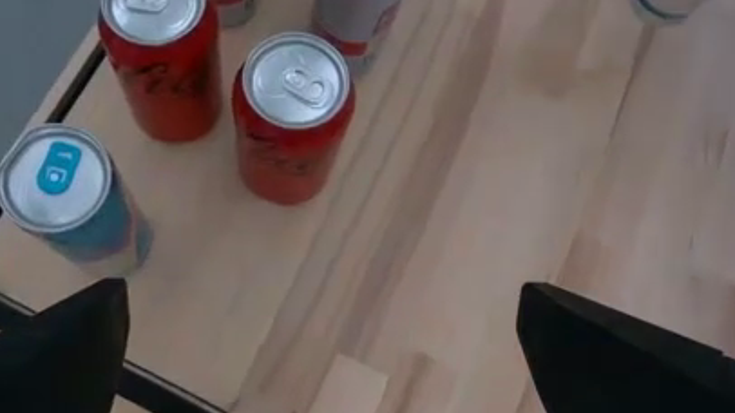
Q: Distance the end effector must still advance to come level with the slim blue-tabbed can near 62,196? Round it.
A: 15 cm
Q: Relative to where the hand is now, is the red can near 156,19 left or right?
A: left
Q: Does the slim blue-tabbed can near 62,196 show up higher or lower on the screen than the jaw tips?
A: higher
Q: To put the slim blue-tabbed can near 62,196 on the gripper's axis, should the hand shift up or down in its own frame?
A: down
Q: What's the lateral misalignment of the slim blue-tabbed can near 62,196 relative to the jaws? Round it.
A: 11 cm to the left
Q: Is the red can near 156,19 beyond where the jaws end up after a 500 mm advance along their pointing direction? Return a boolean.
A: false
